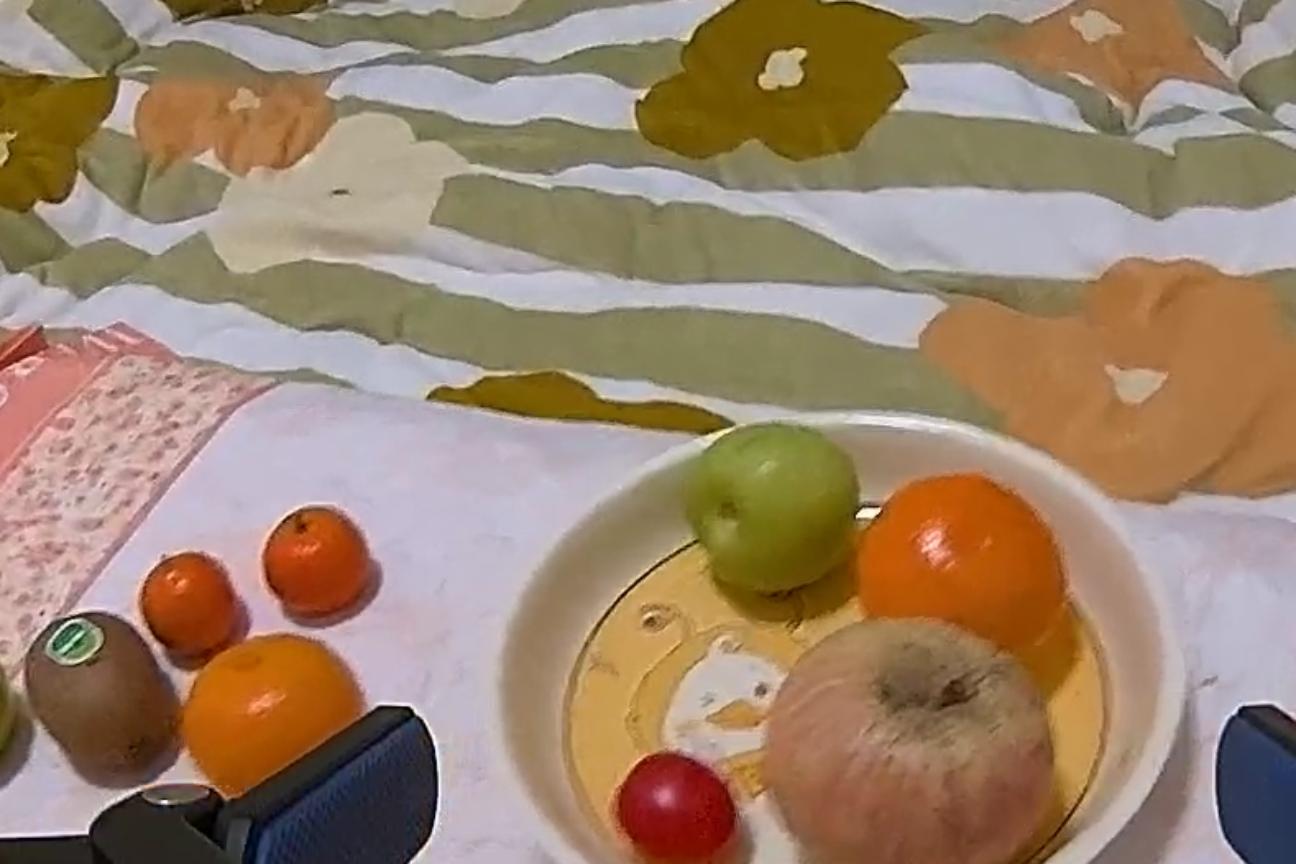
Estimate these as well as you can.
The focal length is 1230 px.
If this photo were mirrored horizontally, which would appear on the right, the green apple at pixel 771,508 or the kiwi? the kiwi
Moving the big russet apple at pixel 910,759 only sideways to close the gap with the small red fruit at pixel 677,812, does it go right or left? left
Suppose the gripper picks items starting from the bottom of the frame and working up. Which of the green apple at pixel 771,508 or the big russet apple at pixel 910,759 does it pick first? the big russet apple
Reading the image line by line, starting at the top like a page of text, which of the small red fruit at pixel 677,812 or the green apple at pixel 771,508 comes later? the small red fruit
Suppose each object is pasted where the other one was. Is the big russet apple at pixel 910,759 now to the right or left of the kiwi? left
